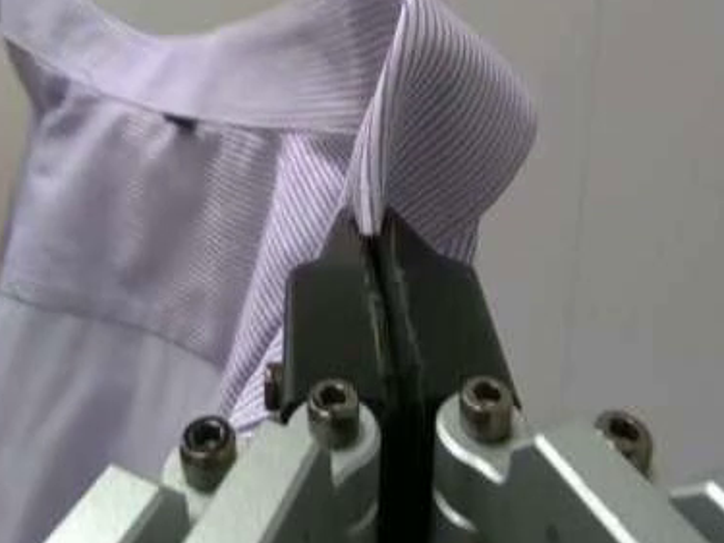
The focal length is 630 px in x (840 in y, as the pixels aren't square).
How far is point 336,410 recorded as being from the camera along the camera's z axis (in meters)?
0.09

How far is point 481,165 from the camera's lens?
162 mm

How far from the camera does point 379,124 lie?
0.14 meters

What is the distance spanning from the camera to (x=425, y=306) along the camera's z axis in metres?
0.12

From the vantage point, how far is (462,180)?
162mm

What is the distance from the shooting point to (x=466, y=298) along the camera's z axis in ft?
0.41
